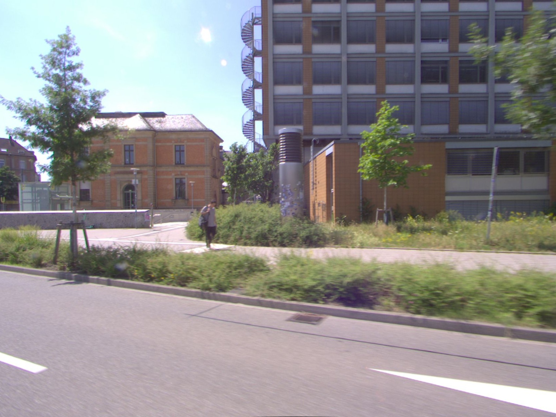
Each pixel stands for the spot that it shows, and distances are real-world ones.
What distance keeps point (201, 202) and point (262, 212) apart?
31.7 meters

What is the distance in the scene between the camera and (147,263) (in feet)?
25.7

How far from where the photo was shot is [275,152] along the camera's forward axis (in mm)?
28455

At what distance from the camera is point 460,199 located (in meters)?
19.1

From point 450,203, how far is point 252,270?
15888 millimetres

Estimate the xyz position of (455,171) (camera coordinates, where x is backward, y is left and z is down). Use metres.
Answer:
(-19.24, -10.25, -2.03)

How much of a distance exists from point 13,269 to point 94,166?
347 cm

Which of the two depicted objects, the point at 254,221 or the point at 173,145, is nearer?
the point at 254,221

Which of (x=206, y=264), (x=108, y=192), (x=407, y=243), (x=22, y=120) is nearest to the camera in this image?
(x=206, y=264)

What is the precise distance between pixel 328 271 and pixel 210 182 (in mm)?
39791

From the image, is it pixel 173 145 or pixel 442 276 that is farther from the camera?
pixel 173 145

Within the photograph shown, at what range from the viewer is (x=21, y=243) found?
1111 centimetres

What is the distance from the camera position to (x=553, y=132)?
5.13 m

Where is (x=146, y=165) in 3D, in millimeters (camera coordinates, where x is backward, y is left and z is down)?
(-43866, 16446, -5196)

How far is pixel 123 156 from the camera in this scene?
44.1 metres

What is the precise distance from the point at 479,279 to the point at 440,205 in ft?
51.3

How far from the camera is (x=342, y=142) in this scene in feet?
64.7

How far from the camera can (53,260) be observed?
1054 centimetres

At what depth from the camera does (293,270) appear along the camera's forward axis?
249 inches

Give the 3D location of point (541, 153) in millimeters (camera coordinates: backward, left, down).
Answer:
(-18883, -15071, -3002)

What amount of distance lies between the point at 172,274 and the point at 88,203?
143 ft

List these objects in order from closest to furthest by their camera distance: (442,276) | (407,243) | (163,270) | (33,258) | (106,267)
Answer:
1. (442,276)
2. (163,270)
3. (106,267)
4. (33,258)
5. (407,243)

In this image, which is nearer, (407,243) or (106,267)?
(106,267)
